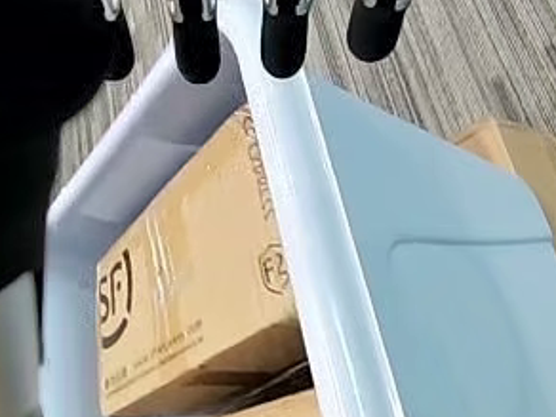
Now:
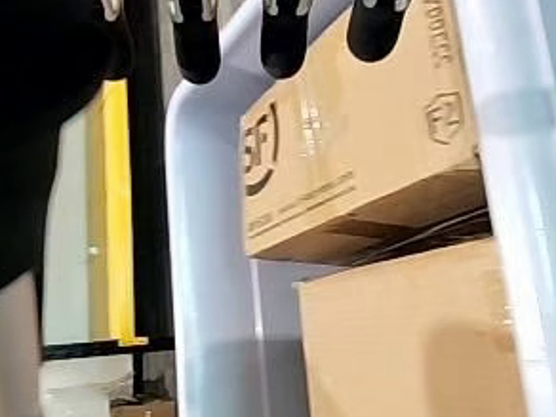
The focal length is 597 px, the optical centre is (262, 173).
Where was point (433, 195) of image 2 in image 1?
[277, 342]
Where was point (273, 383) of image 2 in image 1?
out of view
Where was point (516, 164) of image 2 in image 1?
[326, 320]
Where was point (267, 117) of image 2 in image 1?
[121, 264]
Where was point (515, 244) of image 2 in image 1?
[331, 401]
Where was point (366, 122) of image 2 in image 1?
[210, 272]
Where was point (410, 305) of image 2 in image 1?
out of view
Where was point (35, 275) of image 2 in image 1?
on the gripper
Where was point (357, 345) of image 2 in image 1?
out of view
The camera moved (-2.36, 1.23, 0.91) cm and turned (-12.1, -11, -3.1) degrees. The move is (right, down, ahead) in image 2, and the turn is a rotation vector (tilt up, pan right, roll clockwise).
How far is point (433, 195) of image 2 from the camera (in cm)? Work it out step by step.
In image 1: (277, 342)
Lens distortion: small
Without the rotation = (277, 342) rotated by (12.1, 11, 3.1) degrees = (386, 217)
Shift in x = 386 − 433 = -47 px
Pixels from centre = 386 − 262 = 124 px
Depth = (focal length × move right − pixels from centre × move ahead) ÷ shift = (597 × (-2.36) − 124 × 0.91) ÷ (-47) = (-1408.92 − 112.84) ÷ (-47) = -1521.76 ÷ (-47) = 32.4 cm
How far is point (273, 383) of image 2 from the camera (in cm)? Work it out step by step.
In image 1: out of view, so can't triangulate
Depth ≈ 51.6 cm
